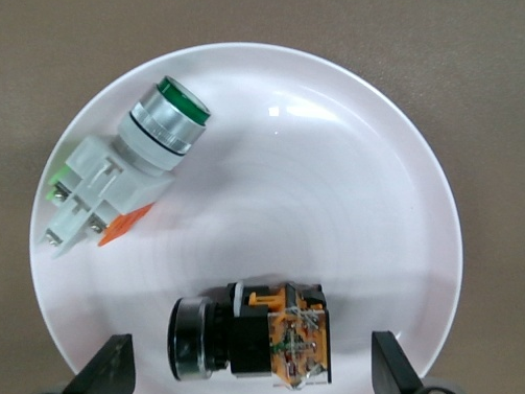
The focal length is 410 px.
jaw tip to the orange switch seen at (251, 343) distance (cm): 0.4
